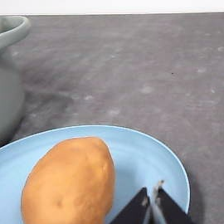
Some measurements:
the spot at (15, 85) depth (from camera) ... 40 cm
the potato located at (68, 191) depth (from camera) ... 25 cm
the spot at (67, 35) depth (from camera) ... 72 cm
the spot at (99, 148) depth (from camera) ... 29 cm
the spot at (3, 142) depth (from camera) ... 40 cm
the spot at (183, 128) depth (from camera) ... 39 cm
